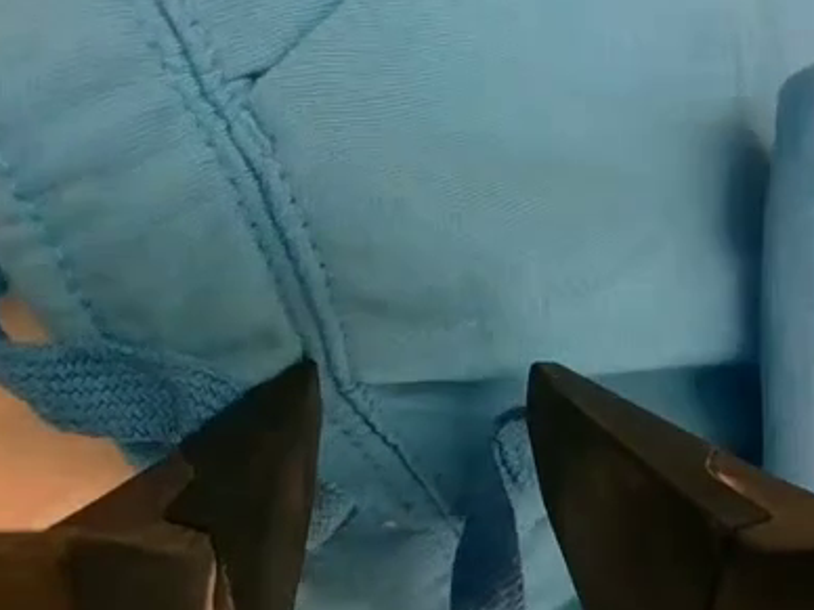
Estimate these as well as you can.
I'm teleoperating. How do I nudge the gripper in its own frame to get to the teal-blue cloth near (357, 133)?
=> left: 1.0 centimetres, then up: 3.9 centimetres, then forward: 2.1 centimetres
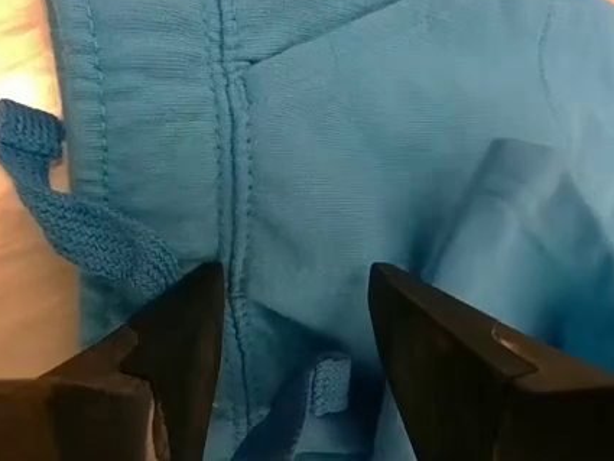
I'm teleoperating. How do I nudge the gripper in its own frame to get to the drawstring near (97, 237)?
=> left: 4.2 centimetres, then up: 1.6 centimetres, then back: 0.8 centimetres
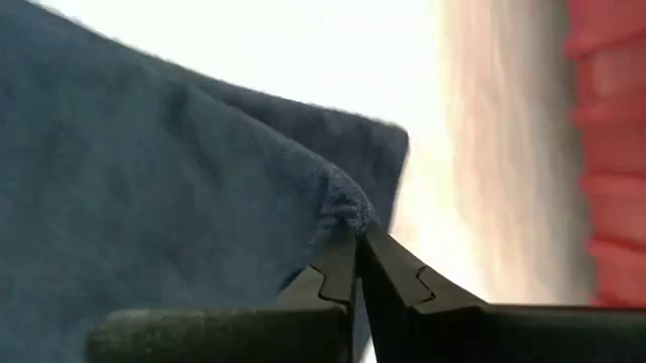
I'm teleoperating. How do I nudge the gripper in its own frame to get to the navy cloth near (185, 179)?
=> left: 6.9 centimetres, then up: 0.8 centimetres, then forward: 3.3 centimetres
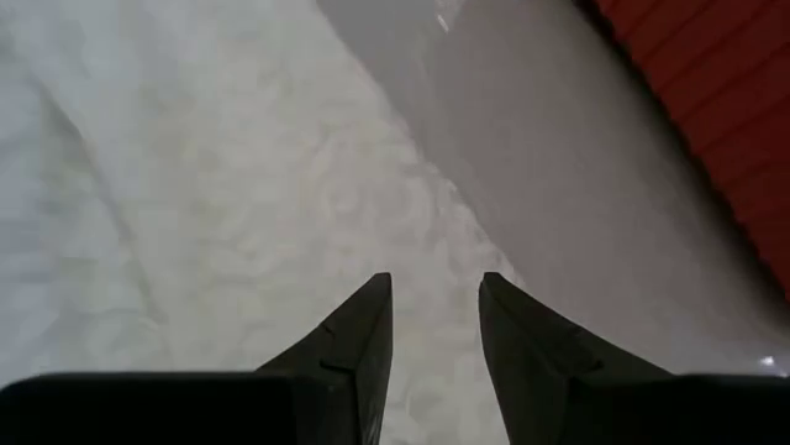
I'm teleoperating. How do I nudge the gripper in its own frame to get to the limp white garment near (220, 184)?
=> left: 9.4 centimetres, then up: 0.7 centimetres, then forward: 8.7 centimetres
